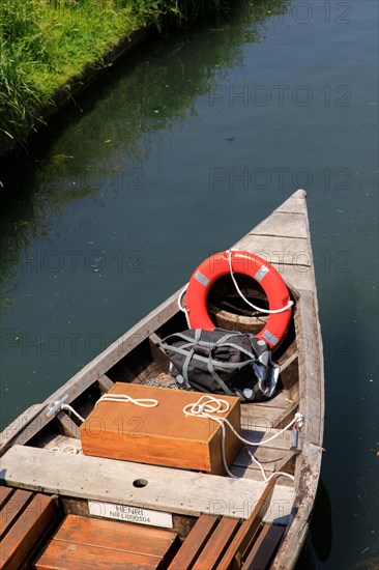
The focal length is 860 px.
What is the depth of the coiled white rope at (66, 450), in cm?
469.1
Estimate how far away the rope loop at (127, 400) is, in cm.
453.9
